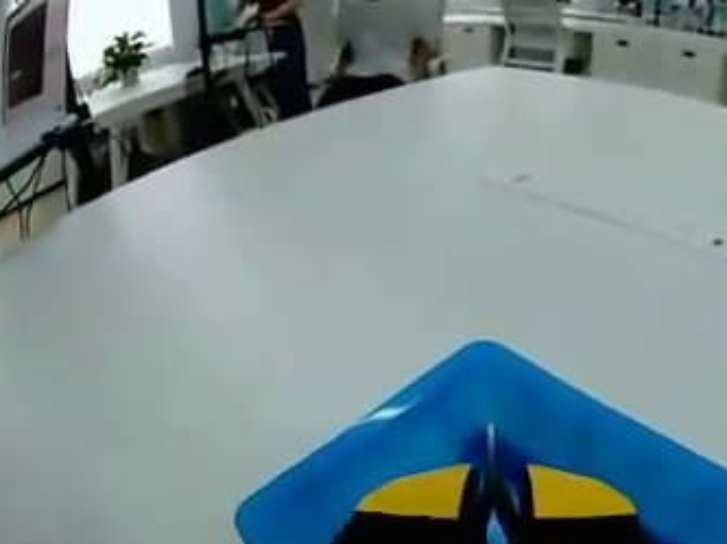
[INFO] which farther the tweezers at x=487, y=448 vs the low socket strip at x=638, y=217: the low socket strip
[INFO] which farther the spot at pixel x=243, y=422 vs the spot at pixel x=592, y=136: the spot at pixel x=592, y=136
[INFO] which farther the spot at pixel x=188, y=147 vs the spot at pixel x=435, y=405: the spot at pixel x=188, y=147
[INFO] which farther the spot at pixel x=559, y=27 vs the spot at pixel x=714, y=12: the spot at pixel x=714, y=12
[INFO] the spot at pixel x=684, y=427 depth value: 180 millimetres
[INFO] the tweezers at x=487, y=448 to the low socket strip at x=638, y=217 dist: 274 millimetres
